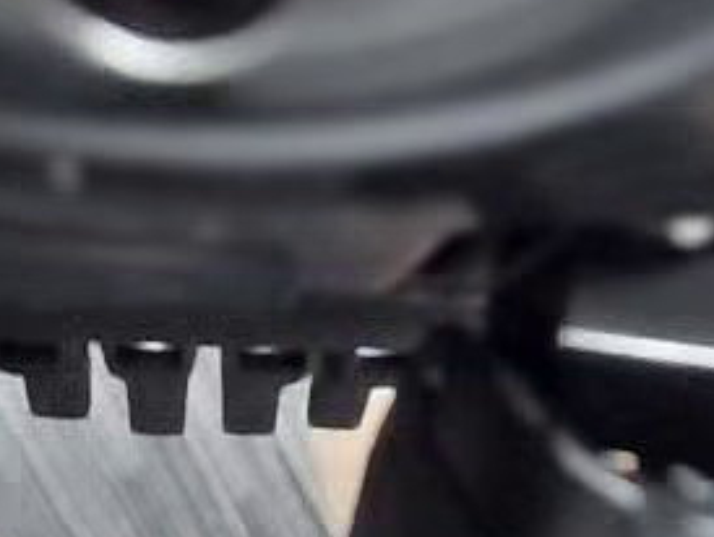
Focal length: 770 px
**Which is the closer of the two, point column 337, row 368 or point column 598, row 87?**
point column 598, row 87

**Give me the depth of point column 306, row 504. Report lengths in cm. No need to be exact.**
67 cm

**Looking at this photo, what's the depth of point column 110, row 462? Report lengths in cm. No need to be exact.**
57 cm

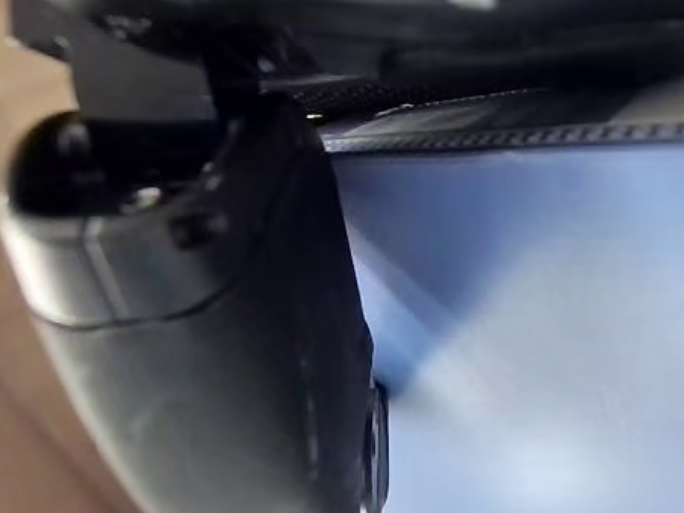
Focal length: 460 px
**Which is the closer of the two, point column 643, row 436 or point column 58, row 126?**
point column 58, row 126

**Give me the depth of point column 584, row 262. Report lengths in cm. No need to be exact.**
6 cm

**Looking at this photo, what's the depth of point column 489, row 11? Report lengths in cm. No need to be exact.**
5 cm

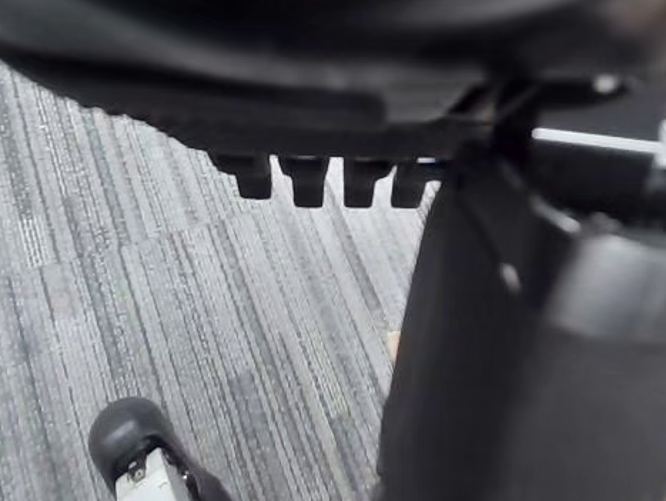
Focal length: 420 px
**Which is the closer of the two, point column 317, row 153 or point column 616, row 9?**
point column 616, row 9

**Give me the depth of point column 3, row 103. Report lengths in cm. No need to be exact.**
41 cm

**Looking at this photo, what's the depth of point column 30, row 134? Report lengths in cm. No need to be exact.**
41 cm

